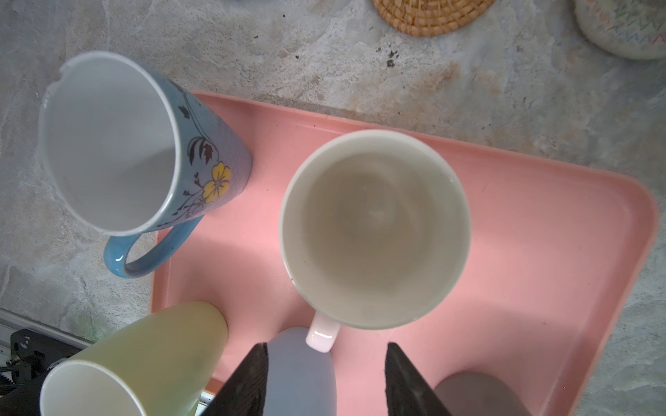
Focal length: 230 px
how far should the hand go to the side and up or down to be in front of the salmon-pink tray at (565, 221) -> Right by 0.186 meters, up by 0.010 meters
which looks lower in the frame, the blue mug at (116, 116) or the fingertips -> The fingertips
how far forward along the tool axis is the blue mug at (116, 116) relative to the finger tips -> 0.093 meters
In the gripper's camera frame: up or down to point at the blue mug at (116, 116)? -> Up
